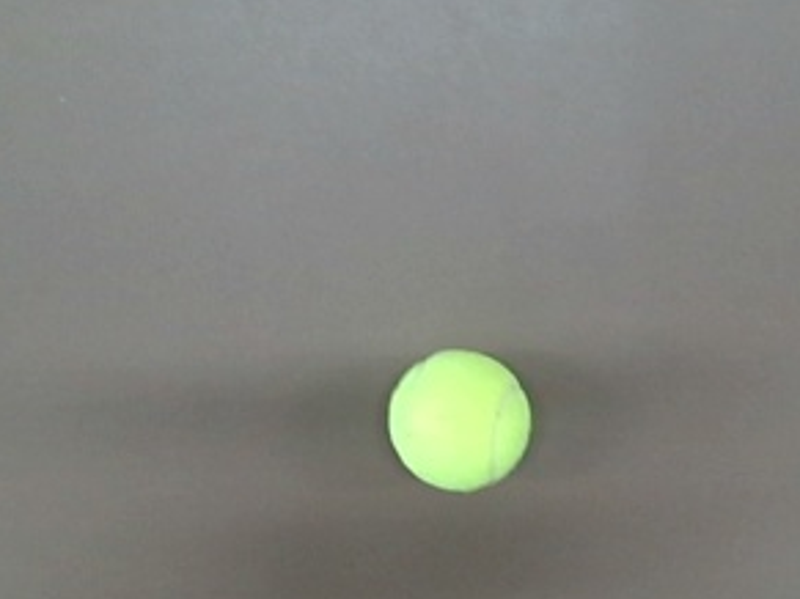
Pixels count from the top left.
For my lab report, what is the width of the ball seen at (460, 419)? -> about 3 inches
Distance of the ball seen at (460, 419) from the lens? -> about 19 inches
